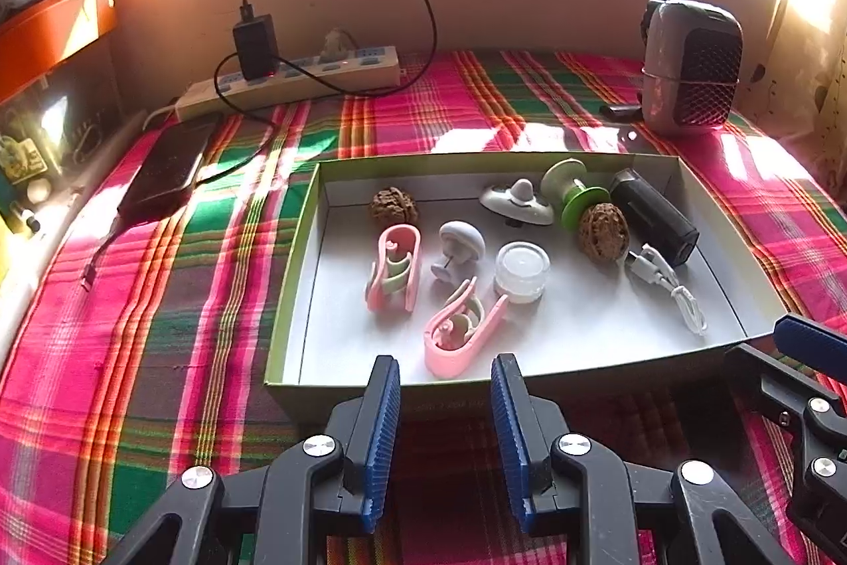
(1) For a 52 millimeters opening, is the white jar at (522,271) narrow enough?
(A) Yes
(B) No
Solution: (A)
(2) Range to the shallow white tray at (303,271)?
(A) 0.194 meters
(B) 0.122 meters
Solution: (A)
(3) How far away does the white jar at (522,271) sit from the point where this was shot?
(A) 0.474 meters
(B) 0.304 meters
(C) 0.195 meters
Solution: (C)
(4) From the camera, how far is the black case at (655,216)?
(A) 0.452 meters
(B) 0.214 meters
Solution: (B)
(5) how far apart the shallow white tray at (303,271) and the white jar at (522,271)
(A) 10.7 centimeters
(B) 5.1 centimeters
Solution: (A)
